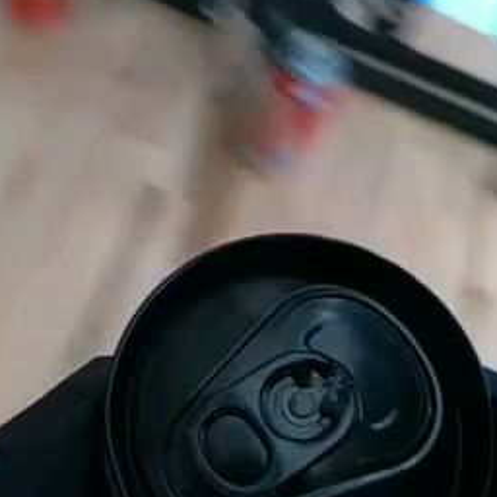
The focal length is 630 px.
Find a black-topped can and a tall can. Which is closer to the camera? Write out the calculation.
Black-topped can: pixel (299, 418), depth: about 8.7 cm
Tall can: pixel (309, 65), depth: about 49.7 cm
Comparison: 8.7 < 49.7
Answer: black-topped can
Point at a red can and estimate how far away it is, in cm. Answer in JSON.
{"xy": [32, 10], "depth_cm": 57.7}
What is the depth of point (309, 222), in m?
0.595
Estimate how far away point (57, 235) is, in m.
0.519
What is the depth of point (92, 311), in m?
0.500
